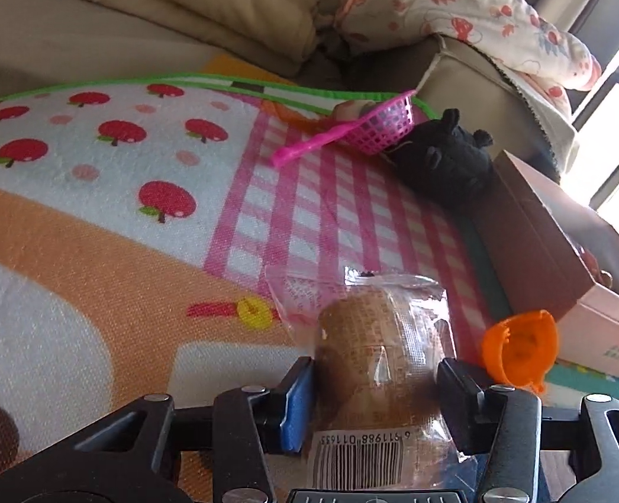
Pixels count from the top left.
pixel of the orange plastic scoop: (522, 347)
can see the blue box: No
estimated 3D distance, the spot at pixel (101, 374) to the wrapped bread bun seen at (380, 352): 95 millimetres
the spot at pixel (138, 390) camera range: 141 millimetres
